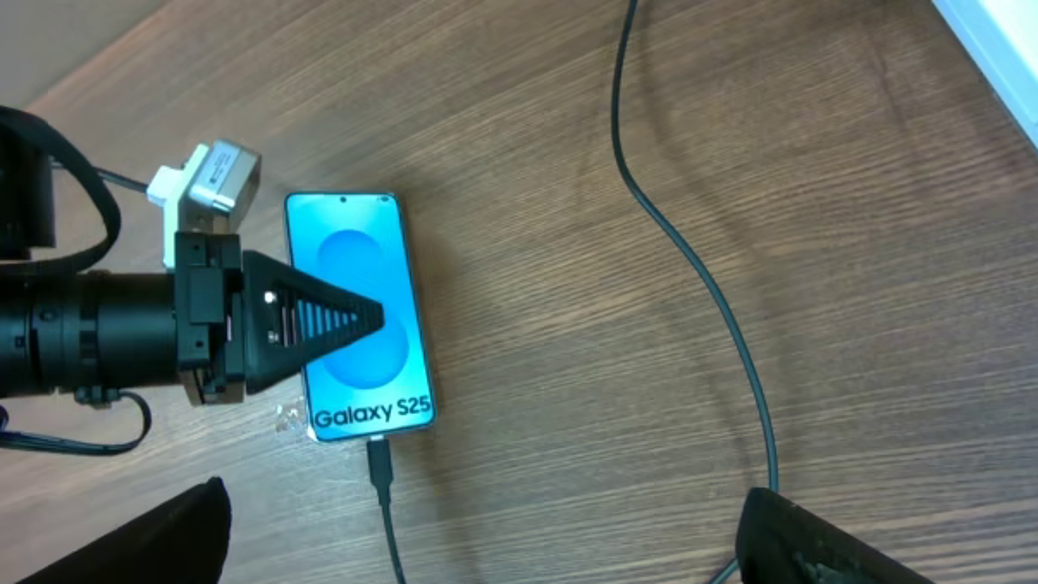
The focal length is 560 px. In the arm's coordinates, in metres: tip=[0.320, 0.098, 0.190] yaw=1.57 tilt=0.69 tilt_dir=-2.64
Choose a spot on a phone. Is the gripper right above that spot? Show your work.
Phone: at (369, 381)
Spot straight below the gripper: (632, 442)
Offset right in the image ≈ -0.135 m
Offset up in the image ≈ 0.030 m
Image right, in the arm's axes = (cos(yaw), sin(yaw)) = (cos(1.57), sin(1.57)) = (0.001, 1.000)
Image up, in the arm's axes = (-sin(yaw), cos(yaw)) = (-1.000, 0.001)
Move = offset right × image right + offset up × image up = -0.135 × (0.001, 1.000) + 0.030 × (-1.000, 0.001) = (-0.030, -0.135) m
Target = tip + move = (0.320, 0.098) + (-0.030, -0.135) = (0.290, -0.037) m
Distance to move = √((-0.030)² + (-0.135)²) = 0.138 m
Lined up (within 0.02 m)? 0.138 ≥ 0.02, so no
